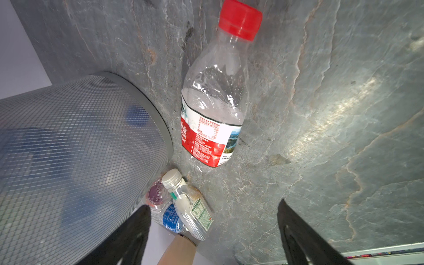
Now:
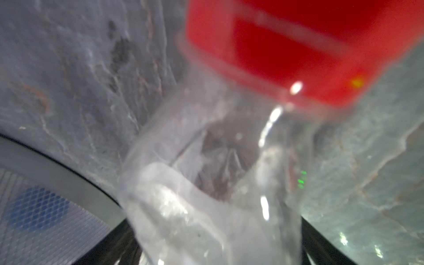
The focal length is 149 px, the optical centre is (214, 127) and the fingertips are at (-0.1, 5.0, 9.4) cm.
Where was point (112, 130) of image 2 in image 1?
[178, 71]
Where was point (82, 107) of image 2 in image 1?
[168, 59]
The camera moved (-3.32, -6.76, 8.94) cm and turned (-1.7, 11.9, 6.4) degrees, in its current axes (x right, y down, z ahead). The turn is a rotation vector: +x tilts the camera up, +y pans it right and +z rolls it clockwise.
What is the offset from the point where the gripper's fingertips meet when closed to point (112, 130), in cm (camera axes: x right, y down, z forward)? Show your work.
Match in image 1: (178, 71)
Lens distortion: small, but non-square pixels can throw off triangulation
Depth ≈ 8.7 cm
Right of the camera = (x − centre x) × depth ÷ focal length = (112 − 214) × 8.7 ÷ 149 = -6.0 cm
Down from the camera = (y − centre y) × depth ÷ focal length = (130 − 127) × 8.7 ÷ 149 = 0.2 cm
Offset = (right, down, depth) − fingertips = (-6.0, 0.2, 8.7) − (-0.1, 5.0, 9.4) = (-5.9, -4.8, -0.7) cm
Between the fingers? no
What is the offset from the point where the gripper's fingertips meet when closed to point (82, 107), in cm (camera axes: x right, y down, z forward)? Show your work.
Match in image 1: (168, 59)
Lens distortion: small, but non-square pixels can throw off triangulation
Depth ≈ 8.0 cm
Right of the camera = (x − centre x) × depth ÷ focal length = (82 − 214) × 8.0 ÷ 149 = -7.1 cm
Down from the camera = (y − centre y) × depth ÷ focal length = (107 − 127) × 8.0 ÷ 149 = -1.1 cm
Offset = (right, down, depth) − fingertips = (-7.1, -1.1, 8.0) − (-0.1, 5.0, 9.4) = (-7.0, -6.1, -1.4) cm
Between the fingers? no
